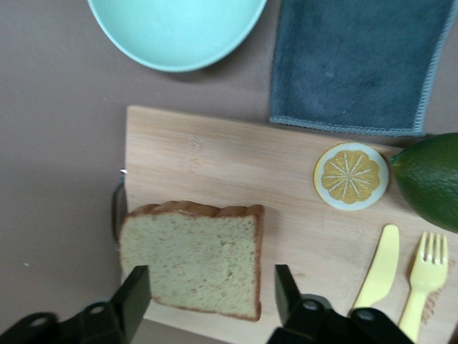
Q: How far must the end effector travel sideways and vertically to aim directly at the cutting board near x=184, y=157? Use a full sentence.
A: In the wrist camera view, aligning the jaws with the cutting board takes a move of 3.0 cm to the left and 6.3 cm up.
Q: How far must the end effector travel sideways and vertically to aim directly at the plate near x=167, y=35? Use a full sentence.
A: In the wrist camera view, aligning the jaws with the plate takes a move of 3.9 cm to the left and 16.3 cm up.
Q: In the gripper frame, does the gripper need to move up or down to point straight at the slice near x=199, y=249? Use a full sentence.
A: For pointing at the slice near x=199, y=249, the required vertical shift in the gripper's own frame is down.
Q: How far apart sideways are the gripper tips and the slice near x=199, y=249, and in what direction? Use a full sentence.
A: In the left-right direction, the slice near x=199, y=249 is displaced from the claw by 1.8 cm to the left.
